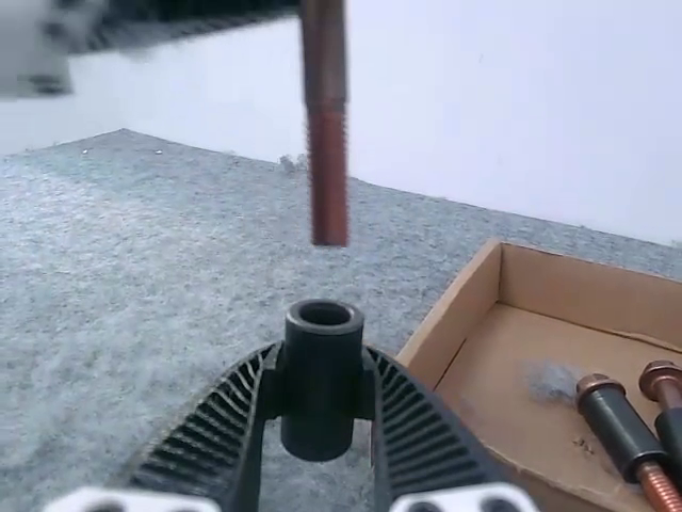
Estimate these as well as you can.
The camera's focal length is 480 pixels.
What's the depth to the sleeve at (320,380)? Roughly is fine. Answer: 11 centimeters
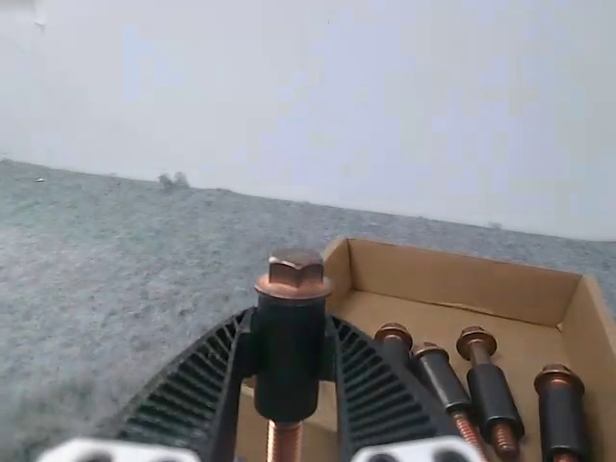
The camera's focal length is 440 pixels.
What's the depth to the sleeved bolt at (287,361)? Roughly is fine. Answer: 11 centimeters
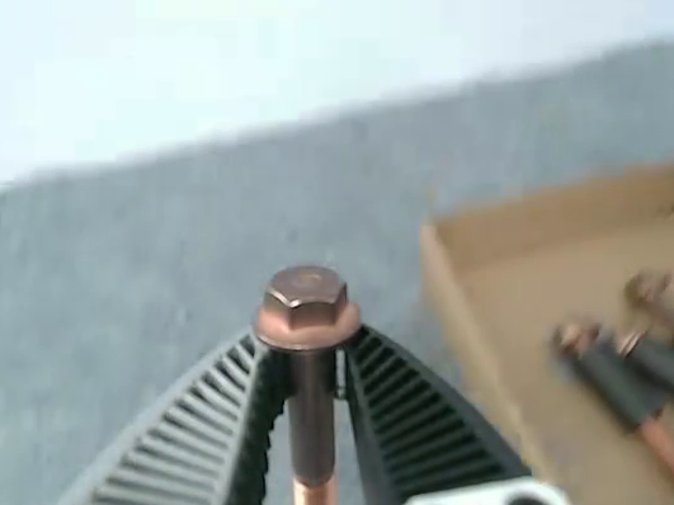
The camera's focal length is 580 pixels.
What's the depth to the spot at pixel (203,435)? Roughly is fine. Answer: 9 centimeters
